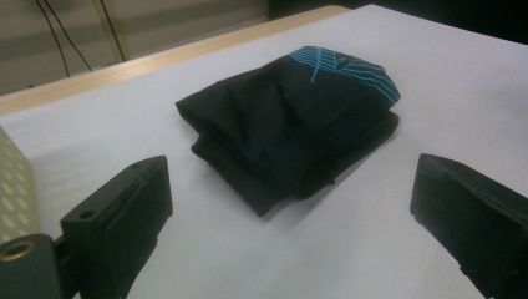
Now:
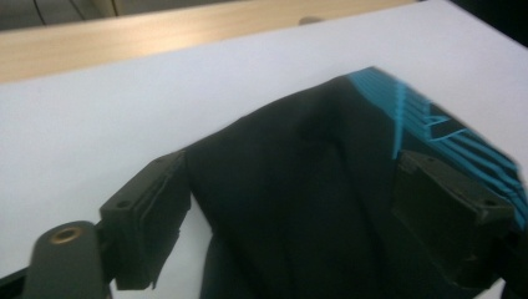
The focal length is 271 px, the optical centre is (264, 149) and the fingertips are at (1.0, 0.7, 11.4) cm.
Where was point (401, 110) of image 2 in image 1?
[319, 61]
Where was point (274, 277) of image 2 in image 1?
[234, 135]
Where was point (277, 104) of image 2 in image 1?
[239, 72]
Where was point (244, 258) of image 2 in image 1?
[217, 131]
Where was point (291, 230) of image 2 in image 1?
[244, 117]
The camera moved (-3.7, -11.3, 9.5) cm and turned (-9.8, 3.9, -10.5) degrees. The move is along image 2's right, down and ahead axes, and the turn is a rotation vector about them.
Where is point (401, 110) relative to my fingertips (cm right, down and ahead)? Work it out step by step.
In image 1: (319, 61)
Lens distortion: small
With the camera's turn undone = (319, 61) rotated by (9.8, -3.9, 10.5) degrees = (324, 19)
Disparity in y = 19 - 110 = -91 px
Pixels from centre = 19 - 149 = -130 px
Depth = (focal length × move down - pixels from centre × move ahead) / disparity = (271 × (-11.3) - (-130) × 9.5) / (-91) = (-3062.3 - (-1235)) / (-91) = -1827.3 / (-91) = 20.1 cm
Right of the camera = (x - centre x) × depth / focal length = (401 - 264) × 20.1 / 271 = 10.2 cm
Down from the camera = (y - centre y) × depth / focal length = (110 - 149) × 20.1 / 271 = -2.9 cm
From the fingertips = (right, down, depth) - fingertips = (10.2, -2.9, 20.1) - (1.0, 0.7, 11.4) = (9.2, -3.6, 8.7) cm
Is that point where the fingertips would close? no
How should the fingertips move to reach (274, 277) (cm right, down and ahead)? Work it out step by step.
In image 1: (234, 135)
Lens distortion: small
With the camera's turn undone = (234, 135) rotated by (9.8, -3.9, 10.5) degrees = (222, 80)
Disparity in y = 80 - 277 = -197 px
Pixels from centre = 80 - 149 = -69 px
Depth = (focal length × move down - pixels from centre × move ahead) / disparity = (271 × (-11.3) - (-69) × 9.5) / (-197) = (-3062.3 - (-655.5)) / (-197) = -2406.8 / (-197) = 12.2 cm
Right of the camera = (x - centre x) × depth / focal length = (274 - 264) × 12.2 / 271 = 0.5 cm
Down from the camera = (y - centre y) × depth / focal length = (277 - 149) × 12.2 / 271 = 5.8 cm
From the fingertips = (right, down, depth) - fingertips = (0.5, 5.8, 12.2) - (1.0, 0.7, 11.4) = (-0.5, 5.1, 0.8) cm
Is that point where the fingertips would close? no
